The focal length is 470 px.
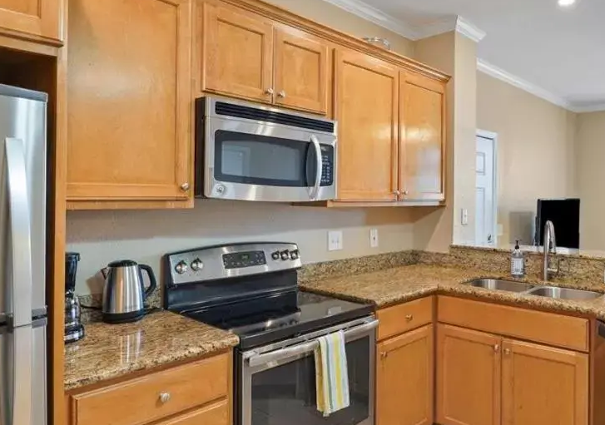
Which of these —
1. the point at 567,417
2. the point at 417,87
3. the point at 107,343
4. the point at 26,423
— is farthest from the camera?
the point at 417,87

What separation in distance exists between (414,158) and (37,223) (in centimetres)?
223

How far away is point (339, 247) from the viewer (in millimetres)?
2990

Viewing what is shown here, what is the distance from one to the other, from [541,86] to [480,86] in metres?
1.31

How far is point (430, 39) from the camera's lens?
10.9 ft

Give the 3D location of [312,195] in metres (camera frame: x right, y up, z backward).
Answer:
(0.07, 0.09, -2.34)

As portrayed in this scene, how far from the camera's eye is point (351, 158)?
264cm

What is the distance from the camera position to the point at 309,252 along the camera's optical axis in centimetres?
283

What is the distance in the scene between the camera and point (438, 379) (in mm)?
2633

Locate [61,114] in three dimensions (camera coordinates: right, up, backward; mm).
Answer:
(-660, 278, -1431)

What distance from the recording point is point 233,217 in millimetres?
2488

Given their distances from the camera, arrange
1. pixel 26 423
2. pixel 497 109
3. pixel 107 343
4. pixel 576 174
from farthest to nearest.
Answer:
1. pixel 576 174
2. pixel 497 109
3. pixel 107 343
4. pixel 26 423

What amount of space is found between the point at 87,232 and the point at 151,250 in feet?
0.89

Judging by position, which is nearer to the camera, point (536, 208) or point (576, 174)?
point (536, 208)

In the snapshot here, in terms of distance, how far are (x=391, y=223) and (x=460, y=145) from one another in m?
0.76

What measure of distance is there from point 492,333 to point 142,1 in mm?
2209

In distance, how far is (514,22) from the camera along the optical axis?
3.15 m

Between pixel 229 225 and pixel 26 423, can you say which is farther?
pixel 229 225

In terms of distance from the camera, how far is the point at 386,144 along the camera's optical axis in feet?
9.21

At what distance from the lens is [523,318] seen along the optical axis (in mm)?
2237

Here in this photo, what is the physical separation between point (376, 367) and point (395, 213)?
1342 mm

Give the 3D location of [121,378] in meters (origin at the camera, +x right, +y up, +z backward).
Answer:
(-0.53, -0.50, -1.53)

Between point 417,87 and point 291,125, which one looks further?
point 417,87
